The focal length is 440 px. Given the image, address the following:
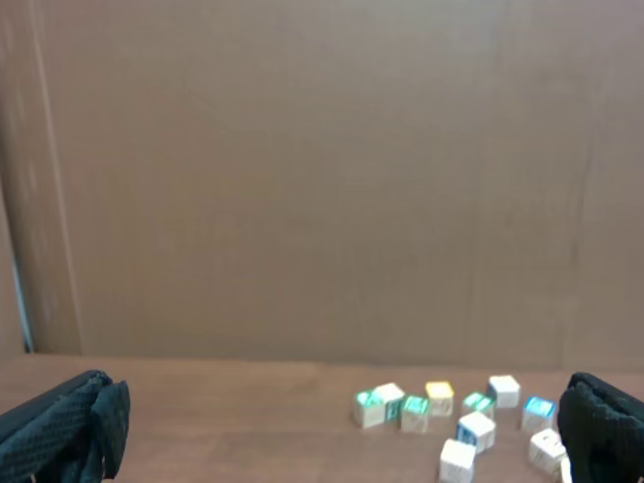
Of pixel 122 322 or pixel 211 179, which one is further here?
pixel 122 322

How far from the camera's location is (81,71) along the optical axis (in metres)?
0.641

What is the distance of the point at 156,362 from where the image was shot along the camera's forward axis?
0.697 meters

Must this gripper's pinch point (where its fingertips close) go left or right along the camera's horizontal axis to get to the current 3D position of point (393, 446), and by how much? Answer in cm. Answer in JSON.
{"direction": "right", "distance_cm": 8.3}

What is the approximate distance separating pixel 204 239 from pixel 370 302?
27.4cm

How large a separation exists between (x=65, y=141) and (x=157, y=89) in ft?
0.581

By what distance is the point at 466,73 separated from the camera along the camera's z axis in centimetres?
57.5

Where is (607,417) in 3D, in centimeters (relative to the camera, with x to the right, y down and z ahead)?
(4.8, 3.0, 7.2)

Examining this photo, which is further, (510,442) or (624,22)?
(624,22)

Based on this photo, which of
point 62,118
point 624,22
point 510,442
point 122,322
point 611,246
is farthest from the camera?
point 122,322

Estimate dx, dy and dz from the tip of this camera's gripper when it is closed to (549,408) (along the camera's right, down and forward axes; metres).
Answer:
(0.273, 0.167, 0.421)

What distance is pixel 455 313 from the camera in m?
0.662

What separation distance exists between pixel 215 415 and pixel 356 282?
0.269 m

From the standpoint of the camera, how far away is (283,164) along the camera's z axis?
62.9cm

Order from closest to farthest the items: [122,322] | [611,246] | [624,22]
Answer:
[624,22]
[611,246]
[122,322]

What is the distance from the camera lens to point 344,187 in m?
0.628

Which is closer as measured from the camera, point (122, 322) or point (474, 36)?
point (474, 36)

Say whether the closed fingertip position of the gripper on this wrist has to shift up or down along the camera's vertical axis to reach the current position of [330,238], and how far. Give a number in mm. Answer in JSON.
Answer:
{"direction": "up", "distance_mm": 39}

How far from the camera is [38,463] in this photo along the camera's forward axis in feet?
0.246

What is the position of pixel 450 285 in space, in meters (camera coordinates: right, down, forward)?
(0.192, 0.065, 0.651)

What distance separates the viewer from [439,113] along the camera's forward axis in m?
0.591

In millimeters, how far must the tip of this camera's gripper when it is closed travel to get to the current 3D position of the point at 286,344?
623

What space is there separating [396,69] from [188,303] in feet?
1.555

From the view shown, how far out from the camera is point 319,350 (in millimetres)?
699

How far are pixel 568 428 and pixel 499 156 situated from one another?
570mm

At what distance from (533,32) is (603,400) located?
0.607 meters

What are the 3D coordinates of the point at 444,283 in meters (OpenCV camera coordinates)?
(0.184, 0.063, 0.651)
